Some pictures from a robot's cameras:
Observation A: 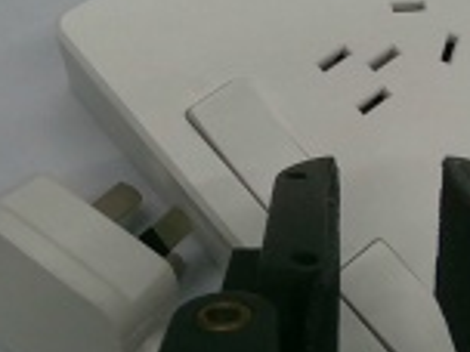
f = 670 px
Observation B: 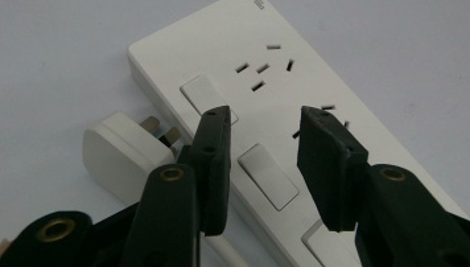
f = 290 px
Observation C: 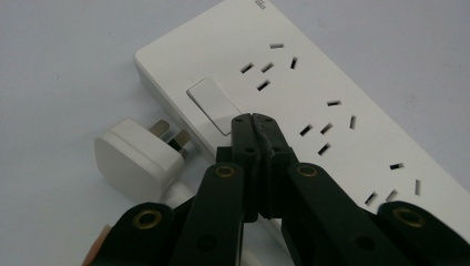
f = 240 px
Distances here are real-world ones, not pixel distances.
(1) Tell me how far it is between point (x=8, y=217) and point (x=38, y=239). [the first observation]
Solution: 0.6cm
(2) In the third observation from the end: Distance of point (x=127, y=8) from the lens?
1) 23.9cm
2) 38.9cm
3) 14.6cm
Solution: 3) 14.6cm
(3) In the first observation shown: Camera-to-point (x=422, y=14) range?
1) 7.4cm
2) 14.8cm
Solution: 2) 14.8cm
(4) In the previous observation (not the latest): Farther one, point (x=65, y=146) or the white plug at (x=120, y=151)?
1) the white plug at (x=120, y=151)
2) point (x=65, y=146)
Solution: 2) point (x=65, y=146)
